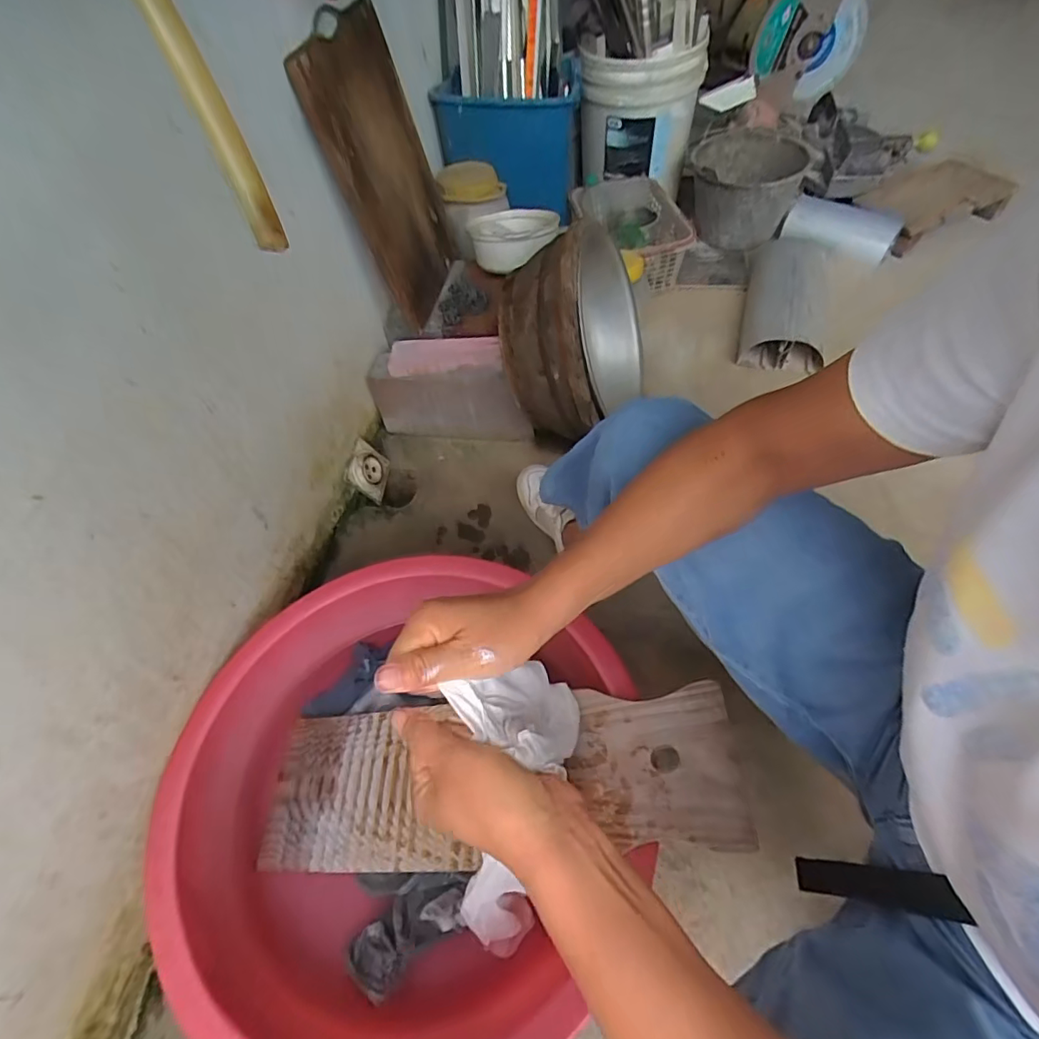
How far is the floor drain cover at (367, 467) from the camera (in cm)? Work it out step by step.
Opposite edges: (358, 437), (380, 505)
Real span ~ 13.6 cm
Apparent span = sqrt((380 - 358)**2 + (505 - 437)**2) = 71 px
Focal length ~ 530 px
Depth = focal length * real span / apparent span = 530 * 13.6 / 71 = 101.5 cm
